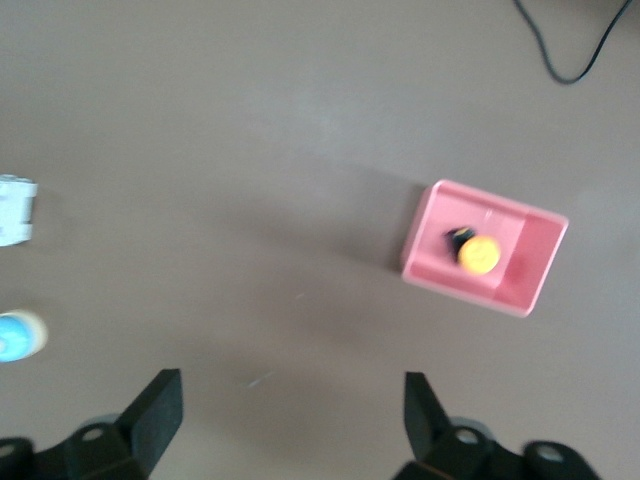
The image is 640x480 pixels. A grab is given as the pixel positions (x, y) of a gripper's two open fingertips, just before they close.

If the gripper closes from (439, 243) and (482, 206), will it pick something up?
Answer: No

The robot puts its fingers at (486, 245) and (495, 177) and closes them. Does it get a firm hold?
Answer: No

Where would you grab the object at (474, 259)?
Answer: [[456, 273], [484, 225]]

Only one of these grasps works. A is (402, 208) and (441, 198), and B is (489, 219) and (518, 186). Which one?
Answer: B

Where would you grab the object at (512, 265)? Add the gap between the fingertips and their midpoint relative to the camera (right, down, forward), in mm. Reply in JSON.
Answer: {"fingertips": [[453, 297], [462, 276]], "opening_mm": 27, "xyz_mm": [153, 51, 436]}

